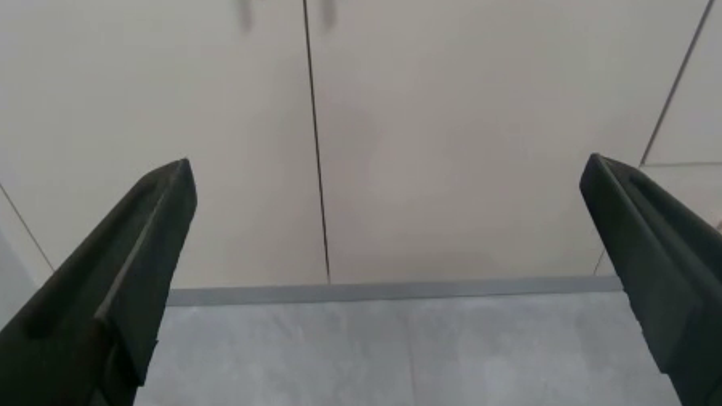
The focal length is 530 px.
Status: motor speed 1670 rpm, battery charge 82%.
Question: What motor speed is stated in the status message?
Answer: The stated motor speed is 1670 rpm.

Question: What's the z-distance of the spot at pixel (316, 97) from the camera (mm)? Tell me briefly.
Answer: Depth: 573 millimeters.

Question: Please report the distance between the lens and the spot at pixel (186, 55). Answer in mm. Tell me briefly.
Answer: About 534 millimeters.

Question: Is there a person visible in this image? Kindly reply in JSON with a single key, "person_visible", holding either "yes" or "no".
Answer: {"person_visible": "no"}

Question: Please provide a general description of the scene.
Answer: The view shows pale, flat cabinet-like panels separated by narrow dark seams, with a grey strip running along their base above a grey floor. Two dark gripper jaws extend into the frame from the left and right sides. Nothing is held between them.

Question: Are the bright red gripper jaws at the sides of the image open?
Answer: The jaws are black rather than red, and they are spread apart.

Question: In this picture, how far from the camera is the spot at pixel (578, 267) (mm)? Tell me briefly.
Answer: It's roughly 771 millimeters from the lens.

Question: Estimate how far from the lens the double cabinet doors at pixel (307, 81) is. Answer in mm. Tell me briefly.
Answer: Close to 557 millimeters.

